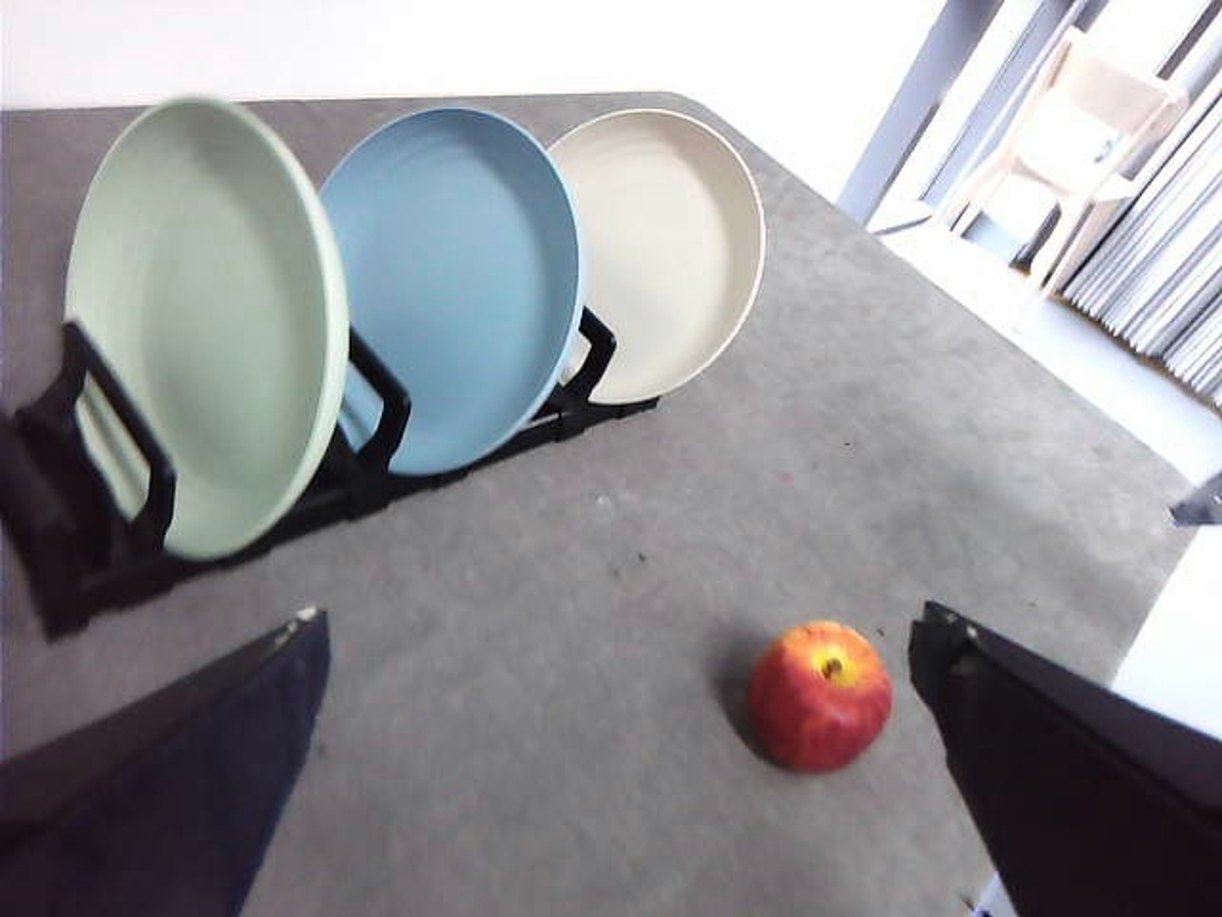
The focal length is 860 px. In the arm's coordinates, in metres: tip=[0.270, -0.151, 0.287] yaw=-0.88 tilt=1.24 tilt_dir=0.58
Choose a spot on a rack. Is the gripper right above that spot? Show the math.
Rack: pixel (90, 558)
Going straight down, the gripper lands: below the image
Error right in the image ≈ -0.168 m
Error up in the image ≈ 0.181 m
Image right, in the arm's axes = (cos(yaw), sin(yaw)) = (cos(-0.88), sin(-0.88)) = (0.637, -0.771)
Image up, in the arm's axes = (-sin(yaw), cos(yaw)) = (0.771, 0.637)
Move = error right × image right + error up × image up = -0.168 × (0.637, -0.771) + 0.181 × (0.771, 0.637) = (0.033, 0.245) m
New position = tip + move = (0.270, -0.151) + (0.033, 0.245) = (0.303, 0.094) m
Distance to move = √(0.033² + 0.245²) = 0.247 m
Lined up (within 0.02 m)? 0.247 ≥ 0.02, so no
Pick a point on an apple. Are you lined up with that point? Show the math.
Apple: pixel (821, 682)
Going straight down, the gripper lands: below the image
Error right in the image ≈ 0.169 m
Error up in the image ≈ 0.167 m
Image right, in the arm's axes = (cos(yaw), sin(yaw)) = (cos(-0.88), sin(-0.88)) = (0.637, -0.771)
Image up, in the arm's axes = (-sin(yaw), cos(yaw)) = (0.771, 0.637)
Move = error right × image right + error up × image up = 0.169 × (0.637, -0.771) + 0.167 × (0.771, 0.637) = (0.236, -0.024) m
New position = tip + move = (0.270, -0.151) + (0.236, -0.024) = (0.506, -0.175) m
Distance to move = √(0.236² + (-0.024)²) = 0.237 m
Lined up (within 0.02 m)? 0.237 ≥ 0.02, so no
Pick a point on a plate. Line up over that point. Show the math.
Plate: pixel (205, 272)
Going straight down, the gripper lands: below the image
Error right in the image ≈ -0.163 m
Error up in the image ≈ 0.299 m
Image right, in the arm's axes = (cos(yaw), sin(yaw)) = (cos(-0.88), sin(-0.88)) = (0.637, -0.771)
Image up, in the arm's axes = (-sin(yaw), cos(yaw)) = (0.771, 0.637)
Move = error right × image right + error up × image up = -0.163 × (0.637, -0.771) + 0.299 × (0.771, 0.637) = (0.127, 0.316) m
New position = tip + move = (0.270, -0.151) + (0.127, 0.316) = (0.397, 0.165) m
Distance to move = √(0.127² + 0.316²) = 0.341 m
Already lined up (within 0.02 m)? 0.341 ≥ 0.02, so no
